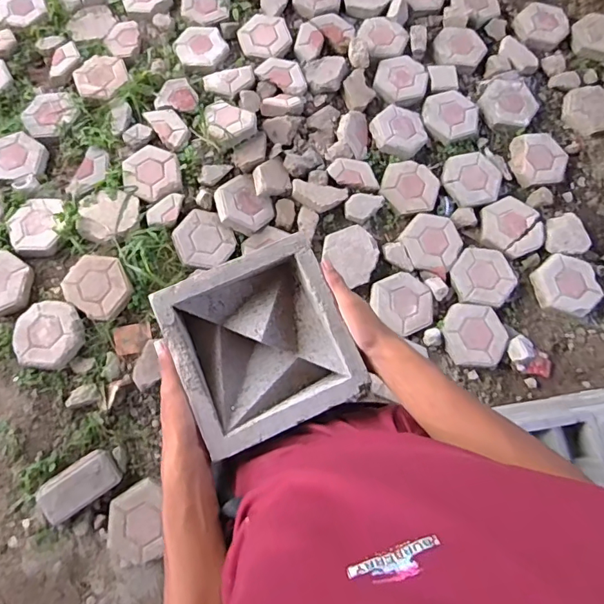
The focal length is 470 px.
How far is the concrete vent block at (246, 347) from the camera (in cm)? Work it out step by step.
Opposite edges: (221, 264), (293, 428)
Actual span ~ 21.3 cm
Span in the image = sqrt((293 - 221)**2 + (428 - 264)**2) = 179 px
Depth = focal length * actual span / span in the image = 470 * 21.3 / 179 = 55.9 cm
